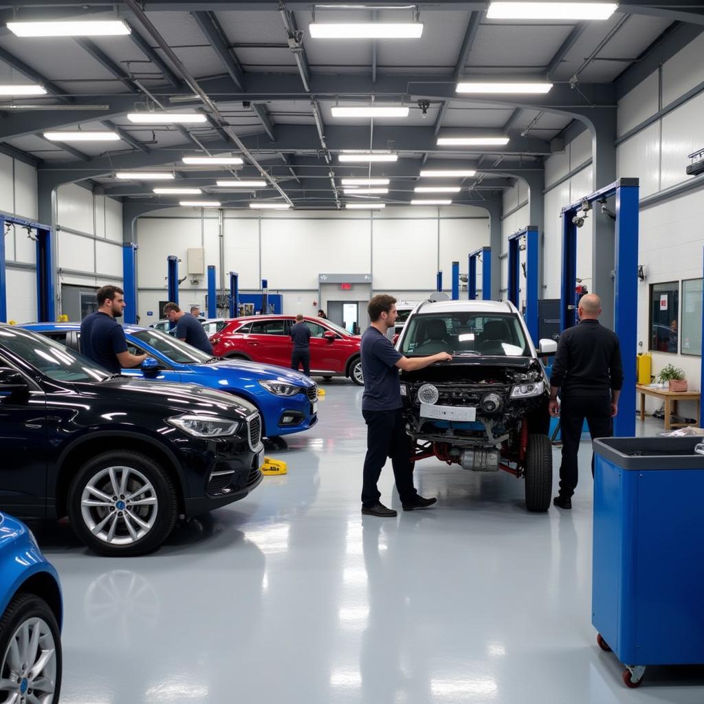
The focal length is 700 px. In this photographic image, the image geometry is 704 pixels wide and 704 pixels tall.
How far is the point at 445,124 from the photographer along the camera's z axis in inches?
697

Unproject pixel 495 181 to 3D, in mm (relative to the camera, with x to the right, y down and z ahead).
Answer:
(4935, -5882, 24203)

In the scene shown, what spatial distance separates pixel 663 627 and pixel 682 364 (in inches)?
357

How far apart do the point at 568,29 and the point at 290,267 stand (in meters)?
18.4

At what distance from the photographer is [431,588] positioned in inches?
160

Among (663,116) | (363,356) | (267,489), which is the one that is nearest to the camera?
(363,356)

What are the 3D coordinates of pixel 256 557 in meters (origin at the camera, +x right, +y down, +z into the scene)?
(-0.62, 1.34, 4.59)

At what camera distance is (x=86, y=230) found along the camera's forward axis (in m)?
24.4

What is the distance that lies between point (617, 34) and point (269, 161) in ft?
41.3

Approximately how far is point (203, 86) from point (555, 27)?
6667 mm

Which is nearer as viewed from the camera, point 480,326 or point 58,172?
point 480,326

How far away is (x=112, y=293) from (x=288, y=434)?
3254 millimetres

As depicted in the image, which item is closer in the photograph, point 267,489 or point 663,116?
point 267,489

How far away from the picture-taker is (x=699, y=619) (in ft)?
9.39

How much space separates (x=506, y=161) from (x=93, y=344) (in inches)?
694

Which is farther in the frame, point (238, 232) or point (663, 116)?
point (238, 232)

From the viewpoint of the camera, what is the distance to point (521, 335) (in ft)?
21.2

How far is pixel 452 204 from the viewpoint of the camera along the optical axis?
2636 centimetres

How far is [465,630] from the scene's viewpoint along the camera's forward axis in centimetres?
352

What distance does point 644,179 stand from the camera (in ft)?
41.4

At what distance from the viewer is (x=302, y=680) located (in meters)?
3.00

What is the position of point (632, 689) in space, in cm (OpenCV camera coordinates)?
(117, 141, 294)

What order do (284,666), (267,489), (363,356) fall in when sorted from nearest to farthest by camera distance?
(284,666) → (363,356) → (267,489)
